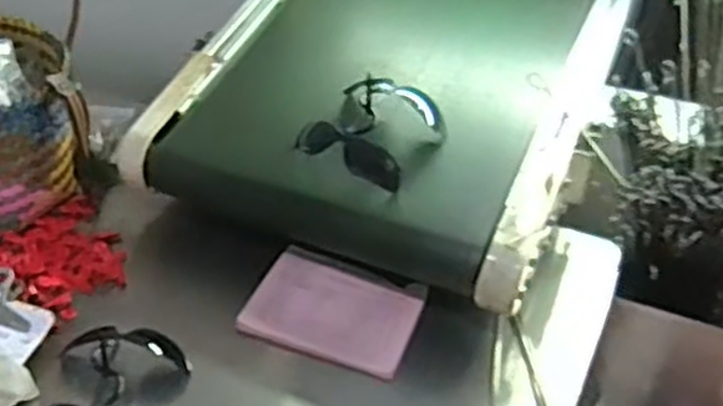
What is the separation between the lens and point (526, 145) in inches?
37.27

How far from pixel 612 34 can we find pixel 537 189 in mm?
275

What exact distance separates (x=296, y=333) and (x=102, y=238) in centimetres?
27.6

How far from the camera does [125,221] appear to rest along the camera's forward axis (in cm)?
107.3

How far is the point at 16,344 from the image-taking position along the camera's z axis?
827mm

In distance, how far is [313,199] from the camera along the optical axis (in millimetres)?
918

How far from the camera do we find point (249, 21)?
112.7 cm

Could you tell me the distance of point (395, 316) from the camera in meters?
0.92

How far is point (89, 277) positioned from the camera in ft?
3.08

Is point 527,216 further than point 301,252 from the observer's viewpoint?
No

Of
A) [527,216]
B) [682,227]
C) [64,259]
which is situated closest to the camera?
[682,227]

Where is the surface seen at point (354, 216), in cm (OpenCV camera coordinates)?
(-0.9, 1.4, 90.8)

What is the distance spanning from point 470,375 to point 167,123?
0.45 meters

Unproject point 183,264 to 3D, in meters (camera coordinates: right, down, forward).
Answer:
(-0.209, 0.073, 0.961)

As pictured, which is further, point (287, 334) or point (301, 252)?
point (301, 252)

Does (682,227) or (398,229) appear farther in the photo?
(398,229)

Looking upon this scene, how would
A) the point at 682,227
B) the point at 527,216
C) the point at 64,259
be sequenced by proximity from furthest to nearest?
the point at 64,259, the point at 527,216, the point at 682,227

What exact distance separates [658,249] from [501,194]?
28.2cm

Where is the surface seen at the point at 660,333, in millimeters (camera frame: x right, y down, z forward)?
(291, 127, 857)

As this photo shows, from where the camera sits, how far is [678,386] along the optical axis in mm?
839

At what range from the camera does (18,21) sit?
0.98 metres

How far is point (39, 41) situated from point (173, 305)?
1.207ft

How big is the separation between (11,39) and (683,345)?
83.1 centimetres
